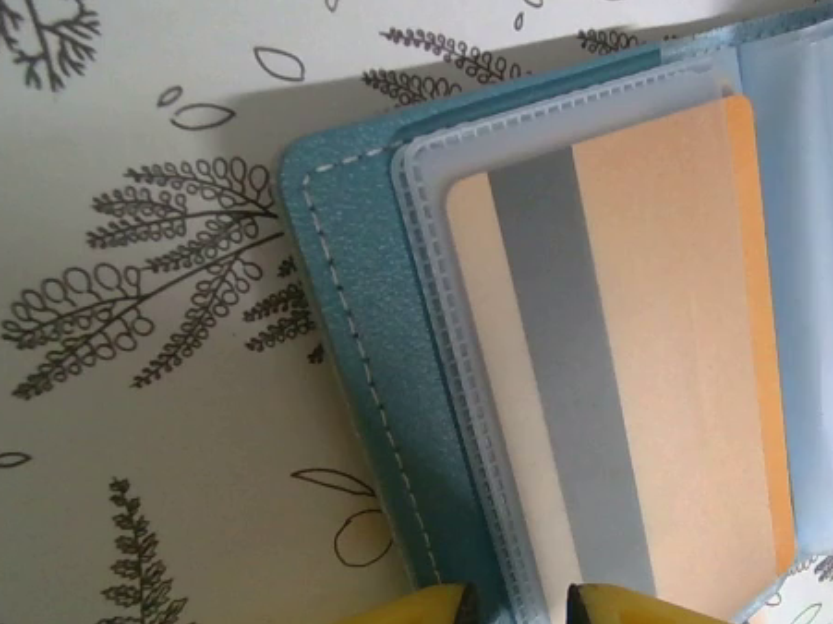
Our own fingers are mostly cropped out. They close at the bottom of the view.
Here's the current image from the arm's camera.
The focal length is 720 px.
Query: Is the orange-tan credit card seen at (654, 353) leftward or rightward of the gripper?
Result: right
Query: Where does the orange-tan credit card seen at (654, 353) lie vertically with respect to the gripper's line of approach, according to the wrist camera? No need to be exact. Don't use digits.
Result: up three centimetres
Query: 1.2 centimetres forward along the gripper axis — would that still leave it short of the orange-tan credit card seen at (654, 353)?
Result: yes
